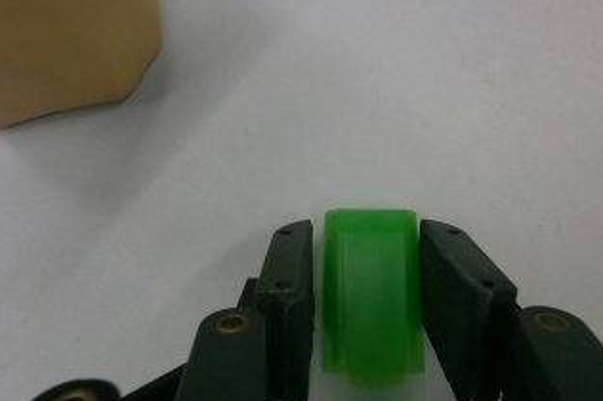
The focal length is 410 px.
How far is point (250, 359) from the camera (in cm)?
6.1
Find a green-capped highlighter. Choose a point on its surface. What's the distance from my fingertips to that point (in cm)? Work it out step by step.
Where the fingertips would meet: at (369, 251), depth ~ 11.2 cm
Green-capped highlighter: at (373, 382), depth ~ 8.2 cm
Forward = object depth - fingertip depth = 8.2 - 11.2 = -3.0 cm
Right of the fingertips ~ -0.2 cm
Down from the fingertips ~ 2.4 cm
Straight-line distance = sqrt(forward**2 + right**2 + down**2) = sqrt((-3.0)**2 + (-0.2)**2 + 2.4**2) = 3.8 cm
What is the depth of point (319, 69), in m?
0.132
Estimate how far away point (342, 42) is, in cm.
13.5
